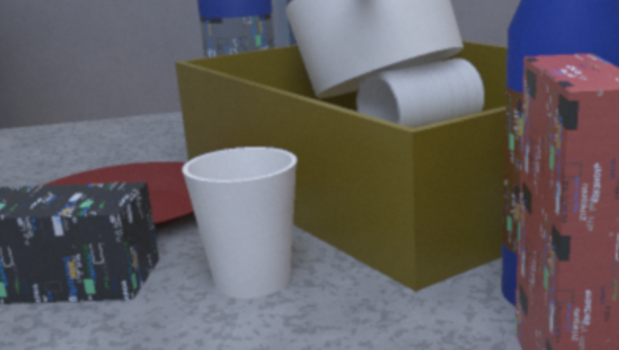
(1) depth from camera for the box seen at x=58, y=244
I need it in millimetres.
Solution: 546
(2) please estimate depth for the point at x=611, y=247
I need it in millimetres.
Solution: 348
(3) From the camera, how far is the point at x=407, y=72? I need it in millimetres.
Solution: 741
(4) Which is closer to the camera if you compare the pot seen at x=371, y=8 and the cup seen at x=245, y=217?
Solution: cup
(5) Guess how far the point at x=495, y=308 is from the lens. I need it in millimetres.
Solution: 500
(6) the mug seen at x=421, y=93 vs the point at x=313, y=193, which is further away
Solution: mug seen at x=421, y=93
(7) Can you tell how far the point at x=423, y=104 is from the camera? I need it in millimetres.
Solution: 730
